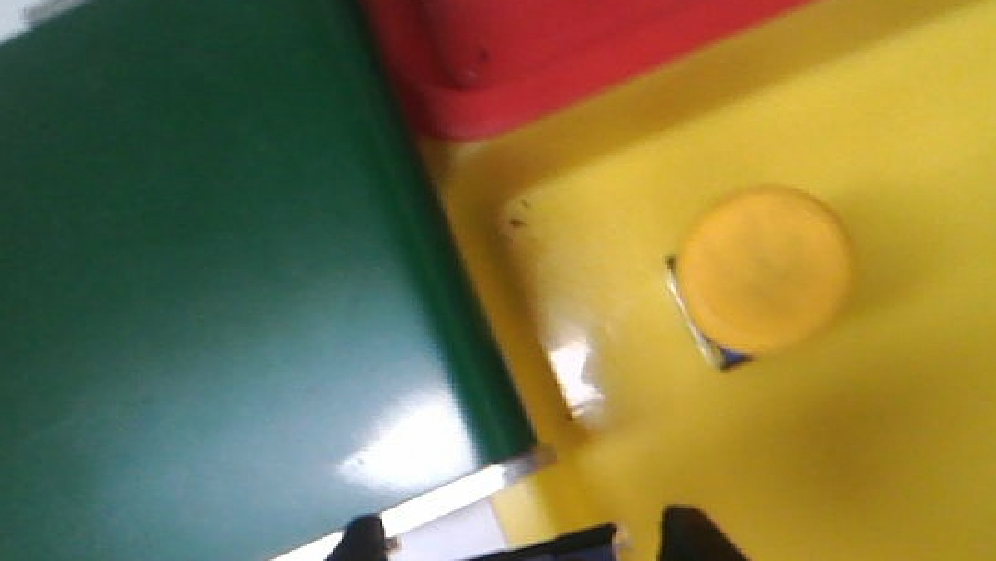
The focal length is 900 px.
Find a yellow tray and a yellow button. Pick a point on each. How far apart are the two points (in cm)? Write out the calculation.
Yellow tray: pixel (908, 468), depth ~ 26.3 cm
Yellow button: pixel (761, 265), depth ~ 19.8 cm
Difference across the image ~ 8.0 cm
Depth difference = 26.3 - 19.8 = 6.5 cm
Distance = sqrt(difference across the image**2 + depth difference**2) = sqrt(8.0**2 + 6.5**2) = 10.3 cm
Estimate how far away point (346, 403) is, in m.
0.214
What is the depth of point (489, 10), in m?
0.284
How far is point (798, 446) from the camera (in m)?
0.267
